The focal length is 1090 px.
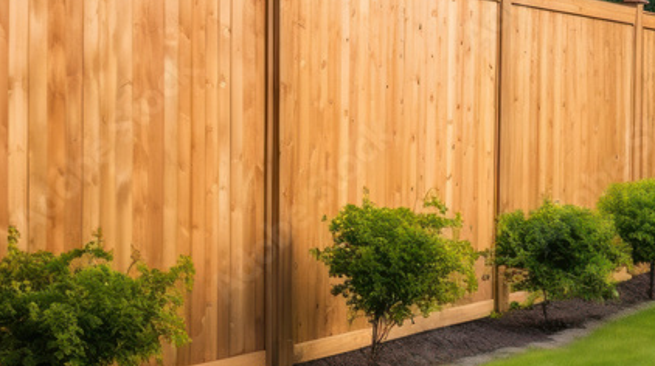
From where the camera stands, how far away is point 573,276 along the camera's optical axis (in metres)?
7.03

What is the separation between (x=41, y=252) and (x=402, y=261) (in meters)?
1.99

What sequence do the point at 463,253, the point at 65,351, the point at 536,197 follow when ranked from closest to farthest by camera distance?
1. the point at 65,351
2. the point at 463,253
3. the point at 536,197

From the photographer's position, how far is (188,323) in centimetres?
525

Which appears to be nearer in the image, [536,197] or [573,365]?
[573,365]

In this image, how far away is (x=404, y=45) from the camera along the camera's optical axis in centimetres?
651

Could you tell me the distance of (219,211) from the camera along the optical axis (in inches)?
214

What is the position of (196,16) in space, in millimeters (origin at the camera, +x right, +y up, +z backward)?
(-616, 794, -5221)

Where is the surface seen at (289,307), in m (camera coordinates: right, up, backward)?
(-0.19, -0.65, -5.81)

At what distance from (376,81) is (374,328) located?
4.72 feet

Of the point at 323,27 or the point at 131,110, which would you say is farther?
the point at 323,27

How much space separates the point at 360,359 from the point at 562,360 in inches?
45.9

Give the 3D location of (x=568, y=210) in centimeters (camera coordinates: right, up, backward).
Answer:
(163, -19, -722)

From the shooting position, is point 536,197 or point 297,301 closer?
point 297,301

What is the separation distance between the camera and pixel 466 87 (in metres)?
7.09

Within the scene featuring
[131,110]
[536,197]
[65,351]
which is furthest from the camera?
[536,197]

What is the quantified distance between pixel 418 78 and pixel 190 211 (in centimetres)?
200

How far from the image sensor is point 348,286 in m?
5.86

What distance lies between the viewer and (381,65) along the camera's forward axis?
634 centimetres

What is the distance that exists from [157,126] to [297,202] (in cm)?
105

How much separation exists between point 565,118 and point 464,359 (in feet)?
8.55

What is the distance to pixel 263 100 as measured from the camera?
5.63m

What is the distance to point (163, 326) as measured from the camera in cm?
446
